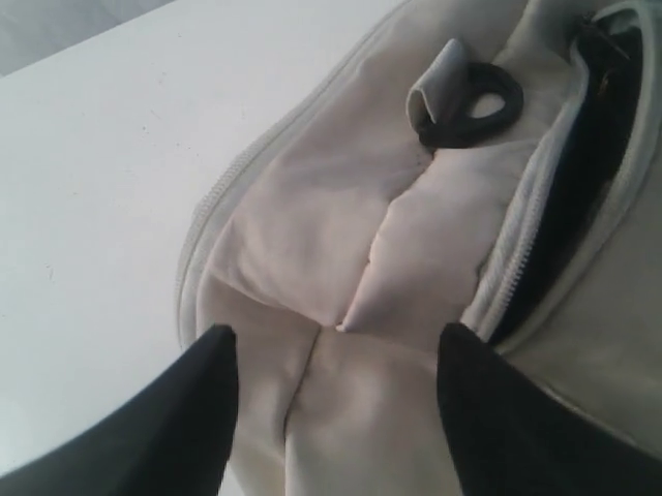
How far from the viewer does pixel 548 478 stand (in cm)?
6.4

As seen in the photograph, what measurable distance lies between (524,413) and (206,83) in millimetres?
462

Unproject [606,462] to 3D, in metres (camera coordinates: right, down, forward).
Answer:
(0.036, 0.031, 0.067)

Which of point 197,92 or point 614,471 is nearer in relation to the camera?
point 614,471

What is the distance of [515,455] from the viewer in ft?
0.244

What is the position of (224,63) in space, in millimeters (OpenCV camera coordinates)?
(-100, -155, 489)

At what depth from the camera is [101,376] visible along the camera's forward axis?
369 mm

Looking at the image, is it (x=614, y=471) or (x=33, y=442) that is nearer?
(x=614, y=471)

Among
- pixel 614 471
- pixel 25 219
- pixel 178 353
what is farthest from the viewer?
pixel 25 219

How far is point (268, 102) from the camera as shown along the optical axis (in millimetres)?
445

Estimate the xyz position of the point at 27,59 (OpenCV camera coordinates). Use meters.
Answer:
(-0.414, -0.228, 0.706)

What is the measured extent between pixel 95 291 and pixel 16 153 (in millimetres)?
227

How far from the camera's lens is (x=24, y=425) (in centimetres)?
37.0

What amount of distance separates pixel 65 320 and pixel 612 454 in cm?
41.9

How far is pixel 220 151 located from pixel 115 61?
211mm

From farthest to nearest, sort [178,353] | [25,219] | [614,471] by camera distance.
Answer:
1. [25,219]
2. [178,353]
3. [614,471]

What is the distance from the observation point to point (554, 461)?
0.218ft

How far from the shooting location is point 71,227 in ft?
1.489

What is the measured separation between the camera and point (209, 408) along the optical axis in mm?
97

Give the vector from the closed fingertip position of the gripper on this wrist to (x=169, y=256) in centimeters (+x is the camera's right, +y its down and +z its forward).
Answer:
(-12.8, -0.7, 28.2)

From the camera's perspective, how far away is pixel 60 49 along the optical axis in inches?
27.29

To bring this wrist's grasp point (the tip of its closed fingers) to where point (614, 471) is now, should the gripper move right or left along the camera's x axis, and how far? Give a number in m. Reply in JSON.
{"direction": "right", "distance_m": 0.034}

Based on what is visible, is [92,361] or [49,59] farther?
[49,59]

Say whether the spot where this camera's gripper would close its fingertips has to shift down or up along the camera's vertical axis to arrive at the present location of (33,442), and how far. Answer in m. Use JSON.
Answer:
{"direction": "down", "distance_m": 0.121}

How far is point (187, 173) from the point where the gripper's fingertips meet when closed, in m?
0.351

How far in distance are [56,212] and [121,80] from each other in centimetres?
15.6
